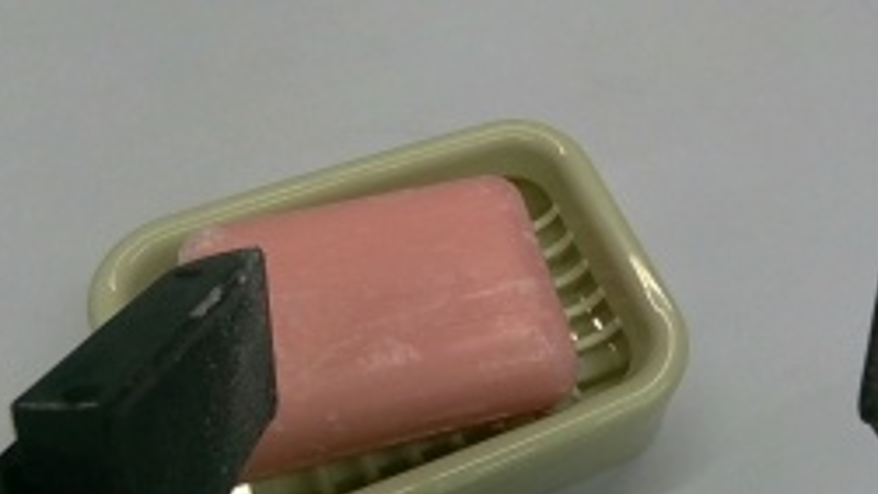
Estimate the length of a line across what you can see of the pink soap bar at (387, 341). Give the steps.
True size ≈ 5.2 cm
Opposite edges: (353, 201), (411, 439)
Apparent size = √((411 - 353)² + (439 - 201)²) = 245 px
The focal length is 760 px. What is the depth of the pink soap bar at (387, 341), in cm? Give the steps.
Distance from the camera = focal length × true size / apparent size = 760 × 5.2 / 245 = 16.1 cm
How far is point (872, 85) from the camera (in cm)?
25.8
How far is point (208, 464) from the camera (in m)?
0.08
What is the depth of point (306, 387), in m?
0.14
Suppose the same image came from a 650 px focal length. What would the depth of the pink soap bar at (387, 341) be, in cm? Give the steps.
Distance from the camera = focal length × true size / apparent size = 650 × 5.2 / 245 = 13.8 cm
